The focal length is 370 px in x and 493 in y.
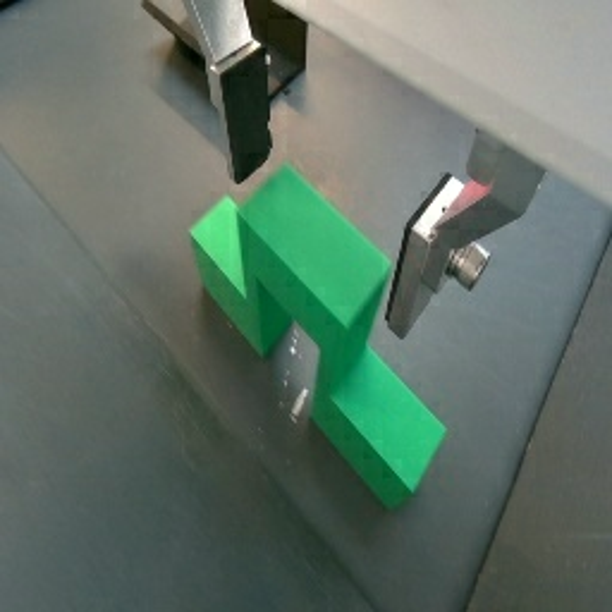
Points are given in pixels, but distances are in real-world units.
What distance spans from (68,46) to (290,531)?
39.2cm

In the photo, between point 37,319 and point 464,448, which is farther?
point 464,448

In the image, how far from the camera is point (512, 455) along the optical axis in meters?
0.222

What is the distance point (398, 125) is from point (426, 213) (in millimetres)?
244

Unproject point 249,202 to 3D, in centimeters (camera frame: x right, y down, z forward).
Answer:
(-2.1, -3.3, 16.0)

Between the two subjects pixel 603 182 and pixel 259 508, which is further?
pixel 259 508

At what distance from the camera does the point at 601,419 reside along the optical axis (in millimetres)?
201

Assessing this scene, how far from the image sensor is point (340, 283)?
146 millimetres

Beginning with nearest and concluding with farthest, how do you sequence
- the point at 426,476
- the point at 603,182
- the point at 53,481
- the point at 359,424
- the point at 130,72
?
the point at 603,182, the point at 53,481, the point at 359,424, the point at 426,476, the point at 130,72

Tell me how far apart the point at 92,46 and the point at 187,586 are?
1.255ft

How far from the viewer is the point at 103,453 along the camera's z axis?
0.161 meters

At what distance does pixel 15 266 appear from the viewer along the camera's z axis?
0.691 feet

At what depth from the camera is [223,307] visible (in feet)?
0.816

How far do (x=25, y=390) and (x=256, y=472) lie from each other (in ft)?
0.367

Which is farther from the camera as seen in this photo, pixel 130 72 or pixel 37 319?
pixel 130 72

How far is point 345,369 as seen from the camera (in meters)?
0.180

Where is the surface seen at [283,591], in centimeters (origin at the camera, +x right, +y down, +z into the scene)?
(-0.7, 9.2, 15.9)

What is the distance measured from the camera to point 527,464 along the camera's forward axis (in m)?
0.210

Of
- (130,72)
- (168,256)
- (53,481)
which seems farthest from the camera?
(130,72)

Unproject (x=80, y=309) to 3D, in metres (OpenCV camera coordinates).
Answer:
(-0.126, 0.002, 0.214)

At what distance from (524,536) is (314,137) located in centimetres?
25.8

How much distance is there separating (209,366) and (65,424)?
0.089 meters

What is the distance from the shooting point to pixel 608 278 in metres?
0.255
